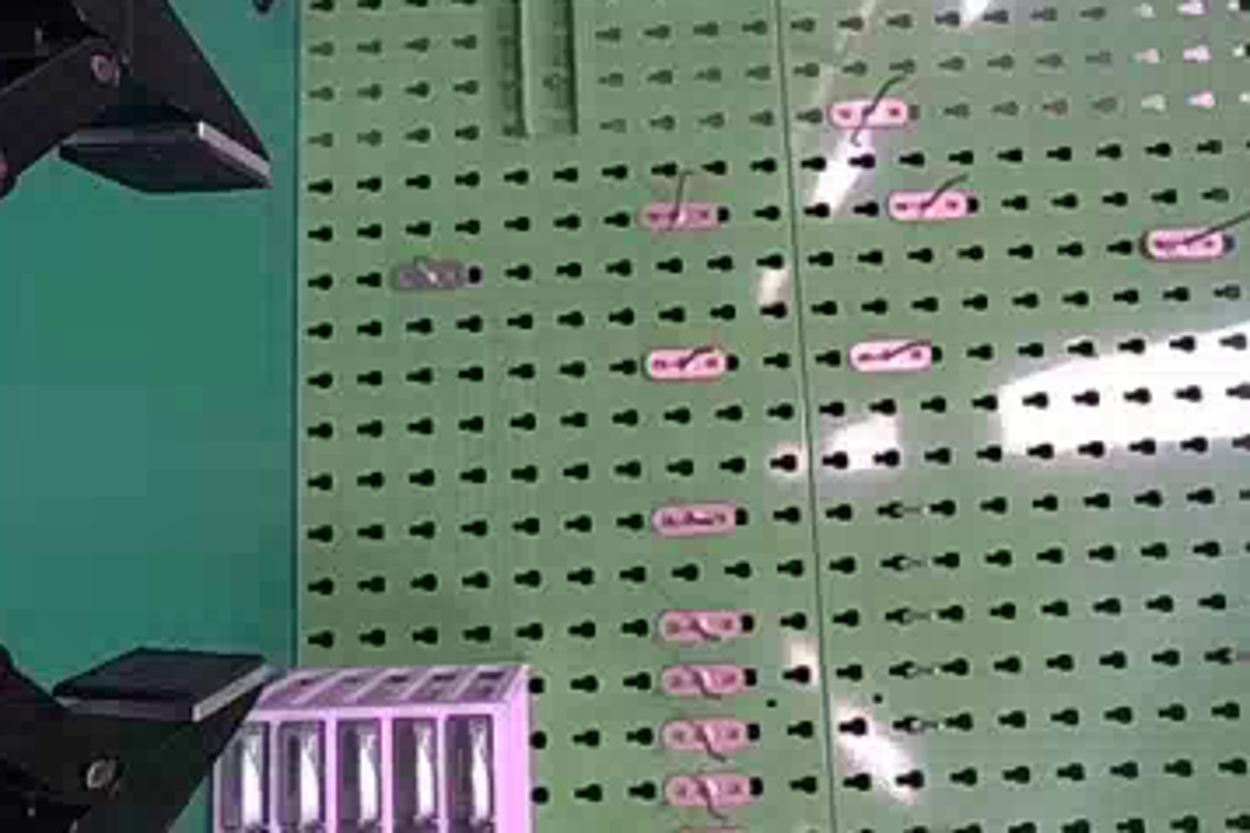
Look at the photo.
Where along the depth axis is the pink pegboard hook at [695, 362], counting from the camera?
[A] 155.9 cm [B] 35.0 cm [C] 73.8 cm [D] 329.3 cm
C
